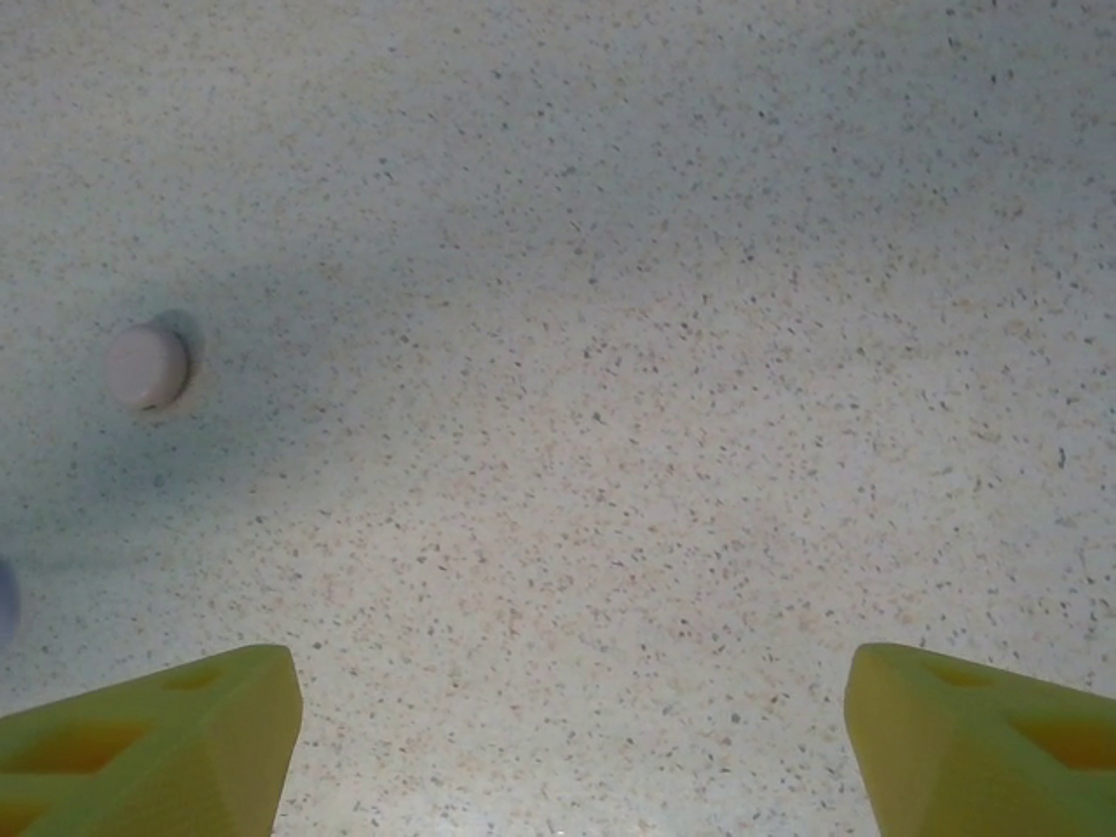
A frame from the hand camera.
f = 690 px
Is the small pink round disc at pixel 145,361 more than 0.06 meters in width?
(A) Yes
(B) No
B
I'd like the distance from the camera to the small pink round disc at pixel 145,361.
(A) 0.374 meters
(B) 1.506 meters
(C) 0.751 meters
A
